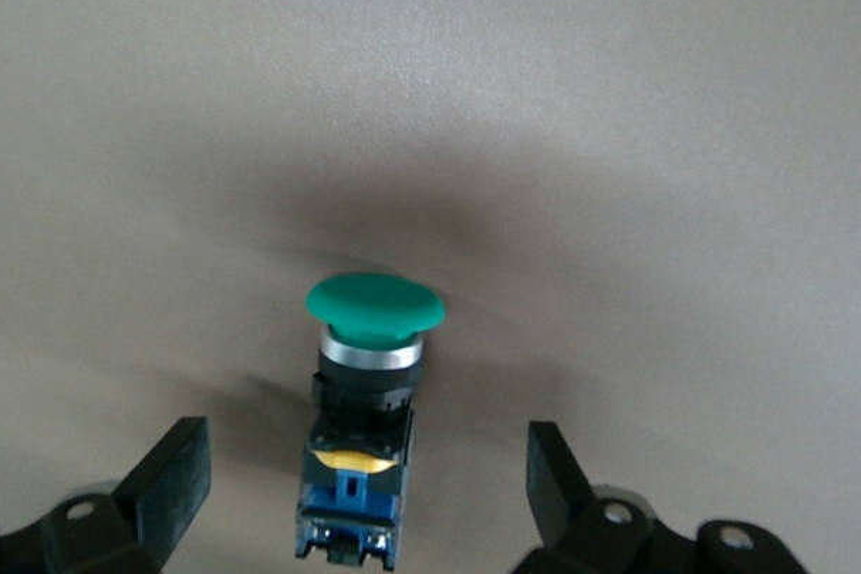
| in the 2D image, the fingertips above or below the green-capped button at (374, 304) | below |
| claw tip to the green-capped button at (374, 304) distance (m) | 0.042 |
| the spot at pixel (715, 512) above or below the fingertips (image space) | below |
